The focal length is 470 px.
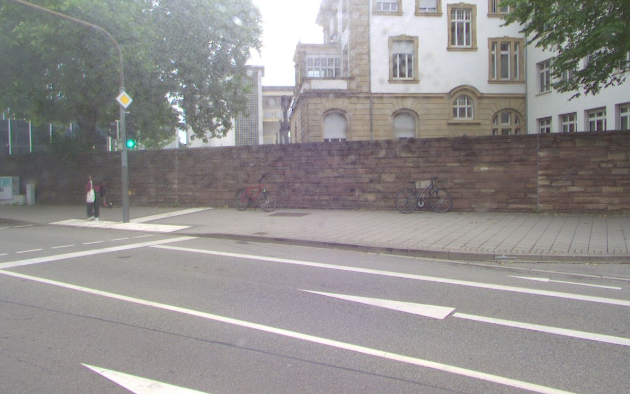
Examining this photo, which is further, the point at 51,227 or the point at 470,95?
the point at 470,95

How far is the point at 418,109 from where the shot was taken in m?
30.8

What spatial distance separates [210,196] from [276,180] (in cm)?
295

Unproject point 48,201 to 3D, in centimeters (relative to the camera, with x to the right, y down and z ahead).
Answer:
(-1260, 18, 2198)

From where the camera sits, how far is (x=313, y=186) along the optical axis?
16.3m

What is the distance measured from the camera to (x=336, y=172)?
52.3 ft

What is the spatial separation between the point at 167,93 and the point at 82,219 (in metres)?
10.1

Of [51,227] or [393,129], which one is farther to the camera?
[393,129]

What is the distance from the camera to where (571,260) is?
814 cm

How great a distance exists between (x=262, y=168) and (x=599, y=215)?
1076 cm

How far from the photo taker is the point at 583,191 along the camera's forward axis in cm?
1320

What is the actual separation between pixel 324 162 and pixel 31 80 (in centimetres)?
1142

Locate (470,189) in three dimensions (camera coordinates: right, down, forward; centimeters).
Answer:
(476, -22, 1430)

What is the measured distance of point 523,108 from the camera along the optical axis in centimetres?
3157

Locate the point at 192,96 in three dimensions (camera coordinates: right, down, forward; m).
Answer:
(-6.80, -5.35, 25.55)

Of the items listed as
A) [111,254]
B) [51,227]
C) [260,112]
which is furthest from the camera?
[260,112]

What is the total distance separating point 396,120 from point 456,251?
23.3 metres

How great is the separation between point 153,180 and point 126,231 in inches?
256

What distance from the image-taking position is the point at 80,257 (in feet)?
28.4

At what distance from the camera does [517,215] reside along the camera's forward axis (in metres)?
13.6

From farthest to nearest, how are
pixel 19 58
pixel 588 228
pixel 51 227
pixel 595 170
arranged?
1. pixel 19 58
2. pixel 51 227
3. pixel 595 170
4. pixel 588 228

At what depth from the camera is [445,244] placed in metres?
9.49

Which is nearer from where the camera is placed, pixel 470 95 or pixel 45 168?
pixel 45 168
